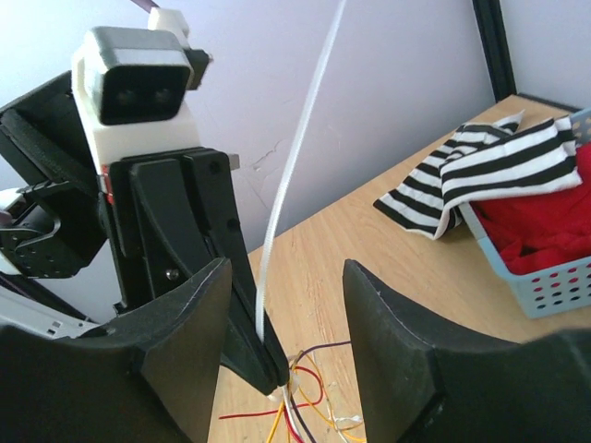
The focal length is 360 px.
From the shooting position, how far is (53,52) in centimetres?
56.2

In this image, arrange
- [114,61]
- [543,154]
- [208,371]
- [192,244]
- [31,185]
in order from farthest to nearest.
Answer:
[543,154], [31,185], [192,244], [114,61], [208,371]

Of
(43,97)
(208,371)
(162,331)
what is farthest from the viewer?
(43,97)

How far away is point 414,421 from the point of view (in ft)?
0.226

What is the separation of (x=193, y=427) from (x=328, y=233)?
0.579 meters

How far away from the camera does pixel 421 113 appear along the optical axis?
0.736 m

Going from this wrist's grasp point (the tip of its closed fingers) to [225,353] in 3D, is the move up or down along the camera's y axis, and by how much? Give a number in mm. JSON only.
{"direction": "down", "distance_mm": 43}

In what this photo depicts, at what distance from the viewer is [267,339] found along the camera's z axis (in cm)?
16.9

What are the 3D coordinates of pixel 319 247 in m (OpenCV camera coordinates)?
(0.040, 0.043, 0.646)

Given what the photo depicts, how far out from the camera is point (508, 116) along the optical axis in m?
0.635

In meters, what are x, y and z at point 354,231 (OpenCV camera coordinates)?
(0.098, 0.013, 0.631)

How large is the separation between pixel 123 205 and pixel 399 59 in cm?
64.4

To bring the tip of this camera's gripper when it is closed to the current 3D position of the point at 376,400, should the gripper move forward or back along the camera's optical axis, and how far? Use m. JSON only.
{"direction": "back", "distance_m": 0.055}

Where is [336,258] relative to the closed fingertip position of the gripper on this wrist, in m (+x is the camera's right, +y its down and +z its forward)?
(0.070, 0.040, 0.453)

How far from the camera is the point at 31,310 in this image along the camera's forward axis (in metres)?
0.423

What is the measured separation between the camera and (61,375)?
0.045 m

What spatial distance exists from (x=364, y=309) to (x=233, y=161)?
14.1 cm

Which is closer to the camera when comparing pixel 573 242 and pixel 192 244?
pixel 192 244

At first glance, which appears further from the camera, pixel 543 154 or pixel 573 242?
pixel 543 154

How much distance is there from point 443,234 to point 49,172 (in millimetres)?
472

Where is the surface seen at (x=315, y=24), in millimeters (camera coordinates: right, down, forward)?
(31, -343, 620)

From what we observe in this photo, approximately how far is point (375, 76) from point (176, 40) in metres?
0.580

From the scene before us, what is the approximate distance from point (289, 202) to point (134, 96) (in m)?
0.610

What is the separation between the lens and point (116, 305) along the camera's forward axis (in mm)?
207

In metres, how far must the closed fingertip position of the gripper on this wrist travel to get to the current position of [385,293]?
0.054

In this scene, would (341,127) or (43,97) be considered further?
(341,127)

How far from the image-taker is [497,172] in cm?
44.0
